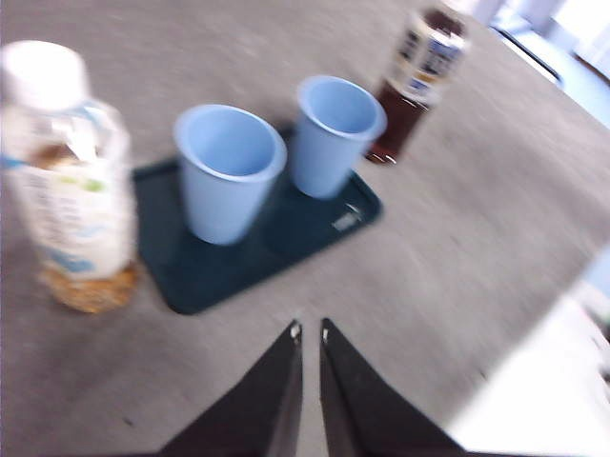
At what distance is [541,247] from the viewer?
1.846ft

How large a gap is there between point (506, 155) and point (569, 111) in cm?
25.5

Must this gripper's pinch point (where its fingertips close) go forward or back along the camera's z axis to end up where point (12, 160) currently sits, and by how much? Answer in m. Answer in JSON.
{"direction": "forward", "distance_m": 0.083}

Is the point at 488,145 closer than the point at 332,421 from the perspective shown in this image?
No

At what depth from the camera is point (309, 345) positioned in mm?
390

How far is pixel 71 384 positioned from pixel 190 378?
0.08 meters

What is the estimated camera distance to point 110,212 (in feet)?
0.86

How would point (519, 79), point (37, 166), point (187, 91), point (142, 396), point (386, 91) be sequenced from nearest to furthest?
1. point (37, 166)
2. point (142, 396)
3. point (386, 91)
4. point (187, 91)
5. point (519, 79)

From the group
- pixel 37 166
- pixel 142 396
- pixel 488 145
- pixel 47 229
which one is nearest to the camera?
pixel 37 166

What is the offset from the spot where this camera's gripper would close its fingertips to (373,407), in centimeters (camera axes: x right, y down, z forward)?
(1.0, 0.2, -4.5)

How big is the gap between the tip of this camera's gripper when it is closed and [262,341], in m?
0.27

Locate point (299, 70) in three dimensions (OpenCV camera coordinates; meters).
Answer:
(-0.018, -0.229, 0.626)

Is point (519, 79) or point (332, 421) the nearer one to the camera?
point (332, 421)

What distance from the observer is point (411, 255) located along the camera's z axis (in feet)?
1.60

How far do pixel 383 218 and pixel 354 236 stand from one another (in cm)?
5.2

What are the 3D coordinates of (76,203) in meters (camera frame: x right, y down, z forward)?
(-0.125, -0.014, 0.231)

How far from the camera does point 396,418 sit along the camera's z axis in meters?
0.07

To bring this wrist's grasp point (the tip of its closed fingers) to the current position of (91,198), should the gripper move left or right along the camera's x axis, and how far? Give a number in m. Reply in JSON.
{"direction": "left", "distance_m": 0.122}

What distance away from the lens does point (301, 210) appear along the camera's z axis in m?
0.47

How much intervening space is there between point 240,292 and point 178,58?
1.118 feet

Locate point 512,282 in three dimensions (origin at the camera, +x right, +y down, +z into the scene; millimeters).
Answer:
(235, 62, 510)

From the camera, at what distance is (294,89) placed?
59.8 centimetres

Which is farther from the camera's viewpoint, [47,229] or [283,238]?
[283,238]

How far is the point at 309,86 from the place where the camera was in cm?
42.3

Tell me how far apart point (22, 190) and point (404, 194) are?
1.374ft

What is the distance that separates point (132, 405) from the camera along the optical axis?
322 millimetres

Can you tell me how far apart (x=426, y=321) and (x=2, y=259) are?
0.39 metres
